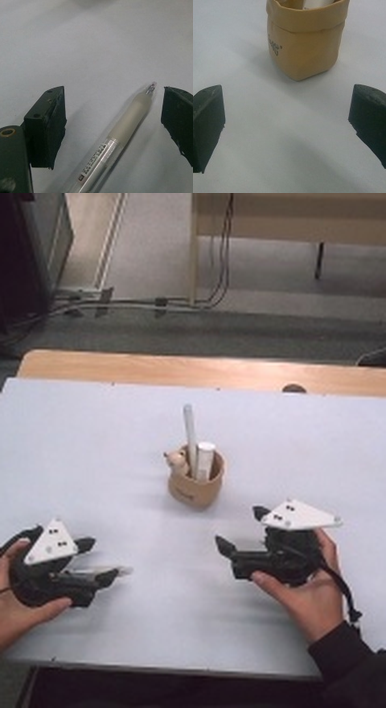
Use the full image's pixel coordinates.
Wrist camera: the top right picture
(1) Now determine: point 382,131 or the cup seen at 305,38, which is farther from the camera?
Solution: cup seen at 305,38
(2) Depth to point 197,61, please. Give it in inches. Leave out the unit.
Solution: 8.4
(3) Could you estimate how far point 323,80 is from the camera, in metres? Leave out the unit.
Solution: 0.189
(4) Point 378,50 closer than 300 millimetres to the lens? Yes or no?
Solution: yes
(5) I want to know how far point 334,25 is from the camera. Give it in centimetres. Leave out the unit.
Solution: 14.6
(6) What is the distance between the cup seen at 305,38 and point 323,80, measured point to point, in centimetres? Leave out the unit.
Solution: 5.7
